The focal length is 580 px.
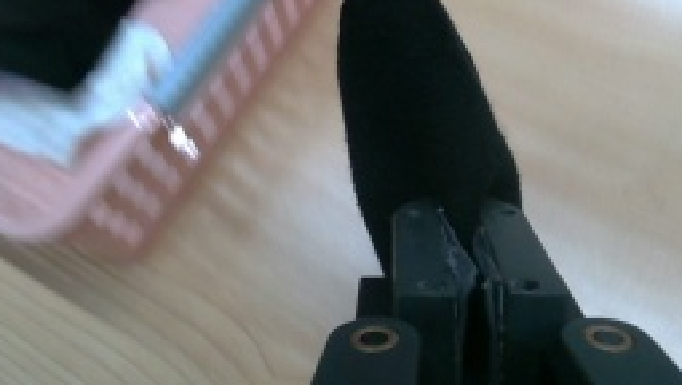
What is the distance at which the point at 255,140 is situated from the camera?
31.0cm

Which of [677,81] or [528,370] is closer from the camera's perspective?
[528,370]

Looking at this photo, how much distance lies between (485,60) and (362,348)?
26.7 cm

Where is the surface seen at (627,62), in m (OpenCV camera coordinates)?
(0.153, -0.069, 0.298)

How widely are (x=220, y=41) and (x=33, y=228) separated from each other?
96 mm

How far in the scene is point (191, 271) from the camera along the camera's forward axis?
0.291 meters

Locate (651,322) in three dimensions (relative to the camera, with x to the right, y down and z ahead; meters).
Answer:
(0.143, 0.060, 0.253)

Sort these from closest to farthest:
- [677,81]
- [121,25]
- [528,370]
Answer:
[528,370] → [677,81] → [121,25]

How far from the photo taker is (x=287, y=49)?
0.322 meters

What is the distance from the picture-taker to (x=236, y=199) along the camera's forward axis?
0.301 metres

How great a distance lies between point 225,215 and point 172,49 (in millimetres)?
102

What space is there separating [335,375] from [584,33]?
0.975 ft

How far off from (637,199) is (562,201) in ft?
0.121

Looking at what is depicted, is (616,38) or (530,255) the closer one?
(530,255)

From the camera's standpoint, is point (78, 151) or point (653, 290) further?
point (78, 151)

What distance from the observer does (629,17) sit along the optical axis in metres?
0.307

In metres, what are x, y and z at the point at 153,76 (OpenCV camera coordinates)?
(-0.098, -0.061, 0.322)

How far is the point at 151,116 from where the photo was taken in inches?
8.87

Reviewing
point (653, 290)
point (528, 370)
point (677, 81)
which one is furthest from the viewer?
point (677, 81)

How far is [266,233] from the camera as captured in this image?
29.2 cm

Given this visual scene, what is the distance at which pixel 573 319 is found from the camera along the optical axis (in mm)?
74

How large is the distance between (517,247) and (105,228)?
20.9cm

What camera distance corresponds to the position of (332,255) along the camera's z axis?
0.932 feet
